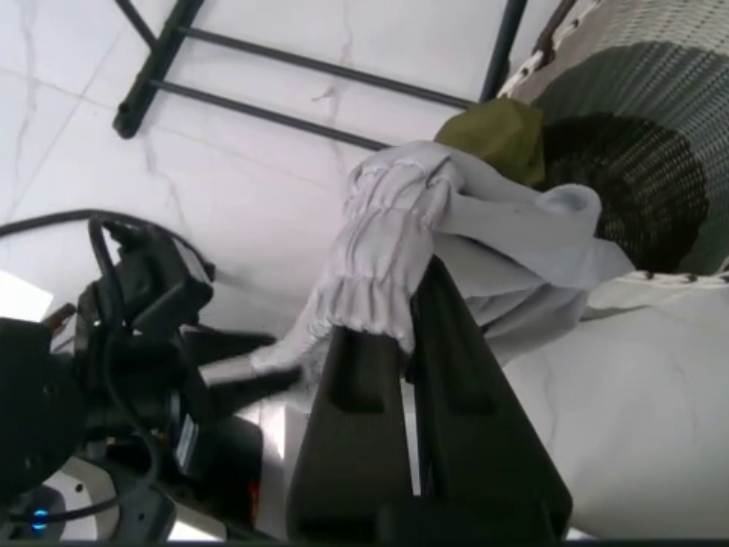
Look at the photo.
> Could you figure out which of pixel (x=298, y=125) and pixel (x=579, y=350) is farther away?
pixel (x=298, y=125)
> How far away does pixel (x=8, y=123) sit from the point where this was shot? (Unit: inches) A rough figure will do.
about 43 inches
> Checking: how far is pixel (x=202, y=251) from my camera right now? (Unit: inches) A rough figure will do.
about 38 inches
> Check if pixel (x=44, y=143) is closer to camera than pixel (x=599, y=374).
no
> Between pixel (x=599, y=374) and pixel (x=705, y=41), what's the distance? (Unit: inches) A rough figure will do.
about 21 inches
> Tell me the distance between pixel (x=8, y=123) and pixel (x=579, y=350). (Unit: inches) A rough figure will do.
about 52 inches
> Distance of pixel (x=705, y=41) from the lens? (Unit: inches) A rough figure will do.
about 23 inches
